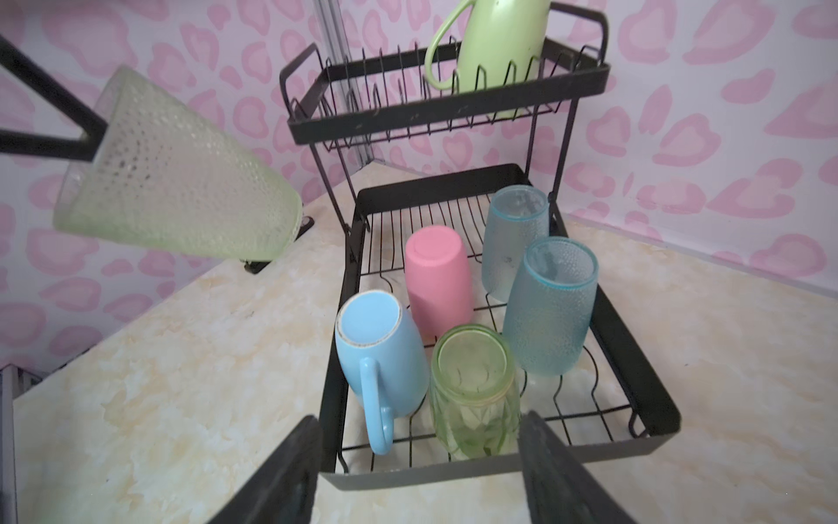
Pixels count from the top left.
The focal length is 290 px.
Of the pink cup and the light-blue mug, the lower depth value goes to the light-blue mug.
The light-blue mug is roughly 71 mm across.
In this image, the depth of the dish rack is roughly 270 mm.
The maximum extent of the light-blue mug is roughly 120 mm.
